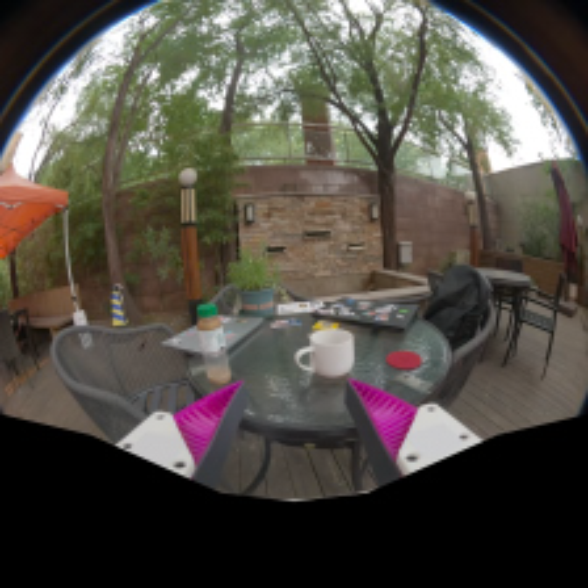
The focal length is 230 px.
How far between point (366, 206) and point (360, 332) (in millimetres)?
4412

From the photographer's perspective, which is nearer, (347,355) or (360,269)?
(347,355)

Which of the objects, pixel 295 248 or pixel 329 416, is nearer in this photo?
pixel 329 416

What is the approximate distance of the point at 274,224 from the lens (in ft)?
12.33

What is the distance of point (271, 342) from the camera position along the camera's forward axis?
66.3 centimetres

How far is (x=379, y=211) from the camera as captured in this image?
4.56 metres

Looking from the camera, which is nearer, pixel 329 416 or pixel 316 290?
pixel 329 416

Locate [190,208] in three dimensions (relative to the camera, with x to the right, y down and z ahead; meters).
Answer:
(-1.137, -0.924, 2.215)

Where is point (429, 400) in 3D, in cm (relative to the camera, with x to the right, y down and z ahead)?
(27.0, 21.4, 36.4)

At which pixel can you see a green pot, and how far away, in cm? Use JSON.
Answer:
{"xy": [258, 300], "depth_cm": 87.1}

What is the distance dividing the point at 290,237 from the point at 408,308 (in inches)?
130.30

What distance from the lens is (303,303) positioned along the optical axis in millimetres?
1088

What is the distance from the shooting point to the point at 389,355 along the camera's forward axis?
0.52m

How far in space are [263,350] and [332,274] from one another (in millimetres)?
3931

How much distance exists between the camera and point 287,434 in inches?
12.42

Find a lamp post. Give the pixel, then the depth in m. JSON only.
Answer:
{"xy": [190, 232], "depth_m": 2.267}

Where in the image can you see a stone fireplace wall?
(311, 232)

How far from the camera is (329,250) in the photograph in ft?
14.08

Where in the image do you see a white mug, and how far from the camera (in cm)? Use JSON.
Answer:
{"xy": [326, 350], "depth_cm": 44.6}

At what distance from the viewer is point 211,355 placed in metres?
0.43

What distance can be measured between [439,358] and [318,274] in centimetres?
386.9

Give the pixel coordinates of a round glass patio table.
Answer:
(284, 395)
